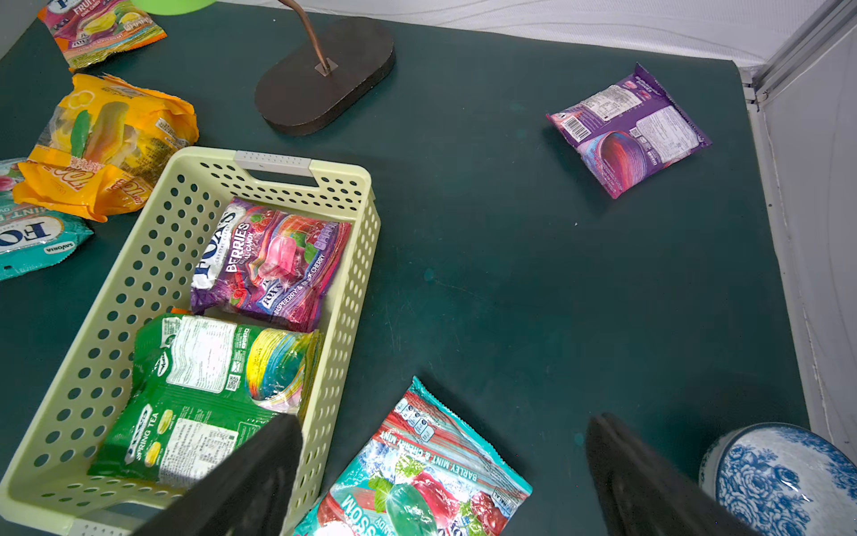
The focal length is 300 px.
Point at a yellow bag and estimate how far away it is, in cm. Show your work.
Location: (114, 132)
Endpoints: (86, 217), (130, 84)
Apparent size = sqrt((130 - 86)^2 + (217 - 84)^2) = 140 px
Actual size ≈ 17.2 cm
Distance = focal length * actual size / apparent size = 300 * 17.2 / 140 = 36.9 cm
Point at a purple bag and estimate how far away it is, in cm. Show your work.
Location: (629, 129)
Endpoints: (606, 89), (655, 172)
Apparent size = sqrt((655 - 606)^2 + (172 - 89)^2) = 96 px
Actual size ≈ 13.0 cm
Distance = focal length * actual size / apparent size = 300 * 13.0 / 96 = 40.6 cm
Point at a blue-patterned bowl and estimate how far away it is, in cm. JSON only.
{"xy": [775, 473], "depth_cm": 23.0}
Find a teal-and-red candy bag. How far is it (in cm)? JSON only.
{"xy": [426, 481], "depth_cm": 26.0}
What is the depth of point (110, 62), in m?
0.488
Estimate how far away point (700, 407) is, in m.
0.294
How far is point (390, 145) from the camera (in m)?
0.413
